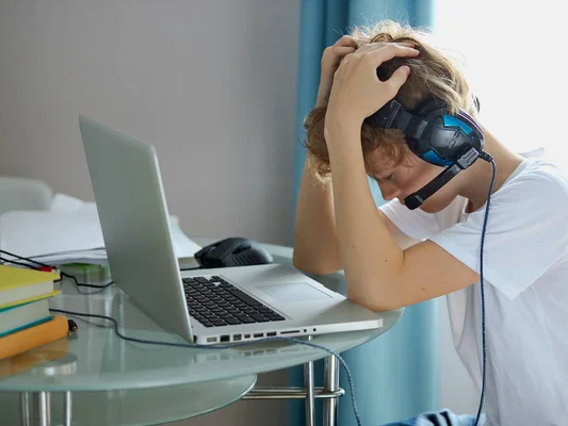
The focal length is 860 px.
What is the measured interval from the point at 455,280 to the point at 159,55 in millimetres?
1383

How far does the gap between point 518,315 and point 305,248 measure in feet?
1.33

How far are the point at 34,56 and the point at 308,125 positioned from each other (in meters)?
1.24

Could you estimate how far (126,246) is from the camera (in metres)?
1.16

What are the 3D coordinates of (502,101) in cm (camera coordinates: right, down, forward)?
(49, -25, 190)

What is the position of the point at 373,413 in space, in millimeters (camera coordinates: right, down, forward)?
(212, 476, 2028)

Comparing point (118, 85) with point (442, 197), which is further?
point (118, 85)

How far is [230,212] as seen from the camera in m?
2.38

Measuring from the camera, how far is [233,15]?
7.51ft

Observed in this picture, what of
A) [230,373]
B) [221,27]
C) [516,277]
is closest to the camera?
[230,373]

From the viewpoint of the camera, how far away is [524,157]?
4.46 feet

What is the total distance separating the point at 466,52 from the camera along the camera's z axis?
6.32ft

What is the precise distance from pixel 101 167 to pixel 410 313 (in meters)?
1.01

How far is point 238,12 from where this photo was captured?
229 centimetres

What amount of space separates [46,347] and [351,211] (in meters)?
0.45

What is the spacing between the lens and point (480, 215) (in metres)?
1.17

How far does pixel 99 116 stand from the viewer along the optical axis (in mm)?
2339

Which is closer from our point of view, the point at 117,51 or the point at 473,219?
the point at 473,219

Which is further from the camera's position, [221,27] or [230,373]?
[221,27]

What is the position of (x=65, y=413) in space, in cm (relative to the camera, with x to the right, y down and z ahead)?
(-27, 25, 106)

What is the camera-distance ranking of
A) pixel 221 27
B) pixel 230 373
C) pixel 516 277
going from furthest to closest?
pixel 221 27
pixel 516 277
pixel 230 373

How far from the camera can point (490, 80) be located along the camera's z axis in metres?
1.91

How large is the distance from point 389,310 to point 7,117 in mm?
1495
